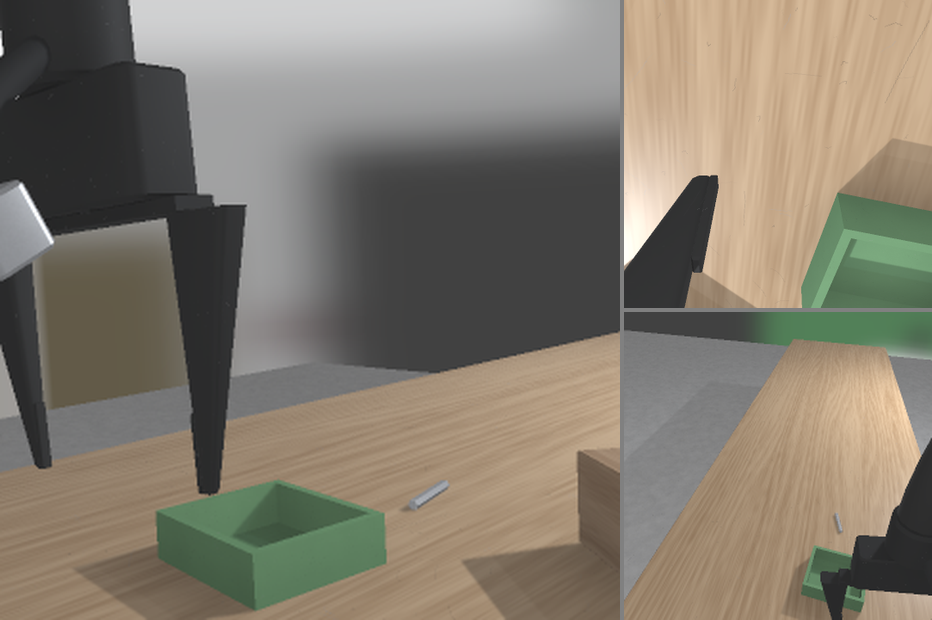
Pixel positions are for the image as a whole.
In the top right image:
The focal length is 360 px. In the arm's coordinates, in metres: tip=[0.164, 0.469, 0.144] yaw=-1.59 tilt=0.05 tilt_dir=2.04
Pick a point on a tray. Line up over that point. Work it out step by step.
Tray: pixel (905, 269)
Spot straight below the gripper: (849, 73)
Error right in the picture ≈ 0.051 m
Error up in the picture ≈ -0.140 m
Picture right, in the arm's axes = (cos(yaw), sin(yaw)) = (cos(-1.59), sin(-1.59)) = (-0.019, -1.000)
Picture up, in the arm's axes = (-sin(yaw), cos(yaw)) = (1.000, -0.019)
Move = error right × picture right + error up × picture up = 0.051 × (-0.019, -1.000) + (-0.140) × (1.000, -0.019) = (-0.141, -0.048) m
Target = tip + move = (0.164, 0.469) + (-0.141, -0.048) = (0.023, 0.421) m
Distance to move = √((-0.141)² + (-0.048)²) = 0.149 m
Lined up to begin with (within 0.02 m)? 0.149 ≥ 0.02, so no
